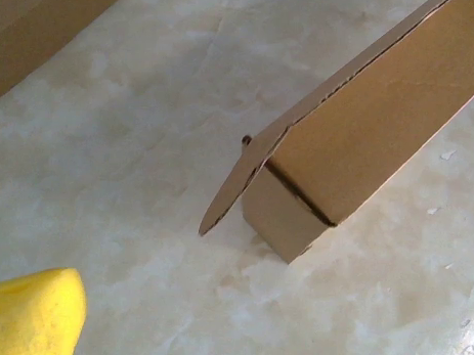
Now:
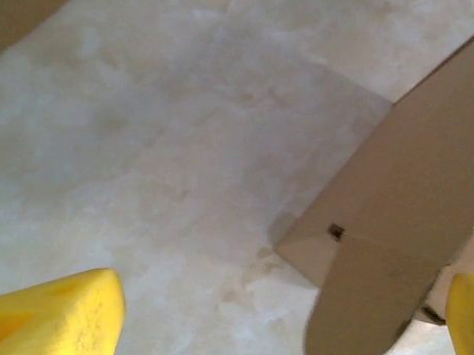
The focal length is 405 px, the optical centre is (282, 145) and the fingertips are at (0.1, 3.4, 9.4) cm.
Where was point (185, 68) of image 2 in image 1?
[181, 80]
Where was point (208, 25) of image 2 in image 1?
[201, 43]
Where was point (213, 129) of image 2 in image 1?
[208, 132]
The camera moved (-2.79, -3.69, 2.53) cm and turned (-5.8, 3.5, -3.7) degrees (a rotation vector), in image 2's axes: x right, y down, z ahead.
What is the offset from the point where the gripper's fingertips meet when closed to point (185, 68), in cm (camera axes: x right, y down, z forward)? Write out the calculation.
In image 1: (181, 80)
Lens distortion: small
Without the rotation = (181, 80) rotated by (5.8, -3.5, 3.7) degrees = (158, 28)
Disparity in y = 28 - 68 = -40 px
Pixels from centre = 28 - 145 = -117 px
Depth = (focal length * move down - pixels from centre * move ahead) / disparity = (405 * (-3.69) - (-117) * 2.53) / (-40) = (-1494.45 - (-296.01)) / (-40) = -1198.44 / (-40) = 30.0 cm
Right of the camera = (x - centre x) * depth / focal length = (185 - 282) * 30.0 / 405 = -7.2 cm
Down from the camera = (y - centre y) * depth / focal length = (68 - 145) * 30.0 / 405 = -5.7 cm
From the fingertips = (right, down, depth) - fingertips = (-7.2, -5.7, 30.0) - (0.1, 3.4, 9.4) = (-7.3, -9.1, 20.6) cm
Between the fingers? no
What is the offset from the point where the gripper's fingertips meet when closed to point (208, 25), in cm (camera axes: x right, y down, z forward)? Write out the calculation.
In image 1: (201, 43)
Lens distortion: small
Without the rotation = (201, 43) rotated by (5.8, -3.5, 3.7) degrees = (180, -10)
Disparity in y = -10 - 25 = -35 px
Pixels from centre = -10 - 145 = -155 px
Depth = (focal length * move down - pixels from centre * move ahead) / disparity = (405 * (-3.69) - (-155) * 2.53) / (-35) = (-1494.45 - (-392.15)) / (-35) = -1102.3 / (-35) = 31.5 cm
Right of the camera = (x - centre x) * depth / focal length = (208 - 282) * 31.5 / 405 = -5.8 cm
Down from the camera = (y - centre y) * depth / focal length = (25 - 145) * 31.5 / 405 = -9.3 cm
From the fingertips = (right, down, depth) - fingertips = (-5.8, -9.3, 31.5) - (0.1, 3.4, 9.4) = (-5.9, -12.7, 22.1) cm
Between the fingers? no
